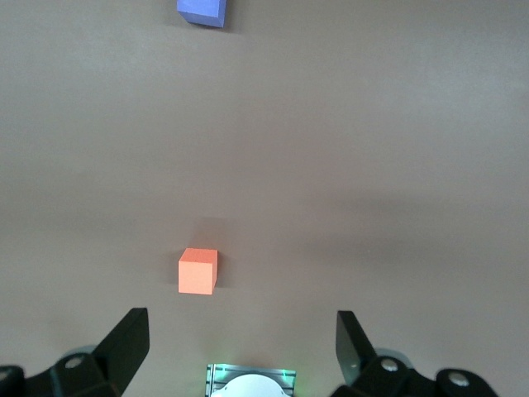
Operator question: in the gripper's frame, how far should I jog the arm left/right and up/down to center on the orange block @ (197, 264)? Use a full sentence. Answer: The in-plane displacement from the gripper axis to the orange block @ (197, 264) amounts to 4.2 in left and 3.9 in down.
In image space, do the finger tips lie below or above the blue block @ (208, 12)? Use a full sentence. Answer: In the picture, the finger tips are below the blue block @ (208, 12).
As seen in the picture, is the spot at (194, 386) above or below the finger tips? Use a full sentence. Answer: The spot at (194, 386) appears below the finger tips in the picture.
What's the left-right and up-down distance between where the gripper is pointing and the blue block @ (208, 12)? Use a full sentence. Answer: Depth aside, aligning with the blue block @ (208, 12) needs a move of 2.7 in left and 11.4 in up.
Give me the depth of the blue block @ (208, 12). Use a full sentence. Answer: The distance between the camera and the blue block @ (208, 12) comes out to 17.8 in.
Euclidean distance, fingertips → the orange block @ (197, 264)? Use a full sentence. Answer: The distance separating the orange block @ (197, 264) from the fingertips is 16.4 in.
